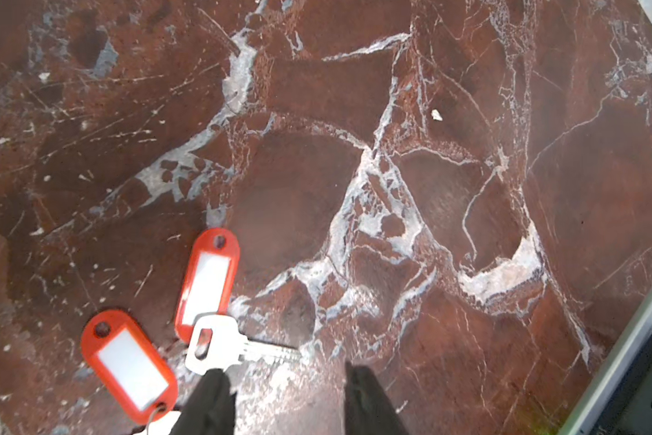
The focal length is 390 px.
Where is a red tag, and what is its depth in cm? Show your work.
Position in the image: (118, 350)
Edge pixels: (92, 317), (164, 412)
Size in the image = sqrt((164 - 92)^2 + (412 - 317)^2) = 119 px
Real size: about 4.8 cm
Depth = focal length * real size / size in the image = 390 * 4.8 / 119 = 15.7 cm
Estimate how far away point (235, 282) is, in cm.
18.3
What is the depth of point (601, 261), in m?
0.250
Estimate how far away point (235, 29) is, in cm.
19.6
